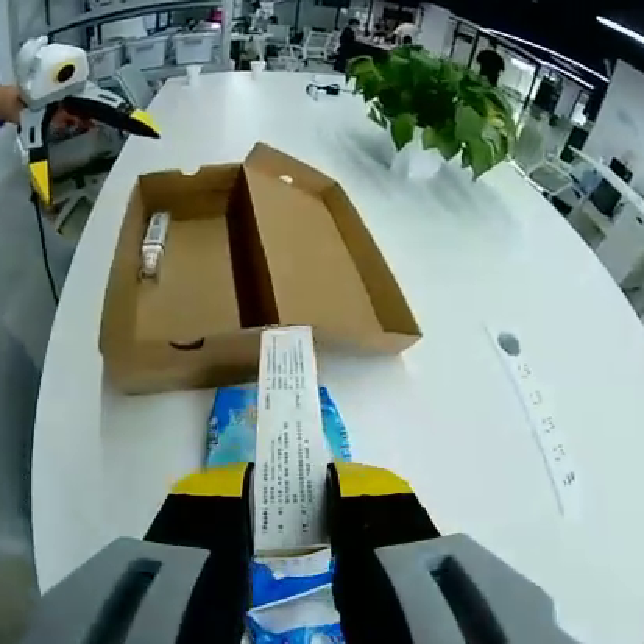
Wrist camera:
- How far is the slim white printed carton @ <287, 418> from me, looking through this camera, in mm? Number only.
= 129
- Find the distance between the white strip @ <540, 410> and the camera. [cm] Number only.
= 32.3
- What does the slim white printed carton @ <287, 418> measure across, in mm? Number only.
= 27
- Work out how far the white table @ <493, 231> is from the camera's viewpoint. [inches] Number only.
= 21.9
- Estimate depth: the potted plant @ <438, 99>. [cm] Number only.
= 45.6
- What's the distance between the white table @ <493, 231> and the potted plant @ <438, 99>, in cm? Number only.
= 28.2
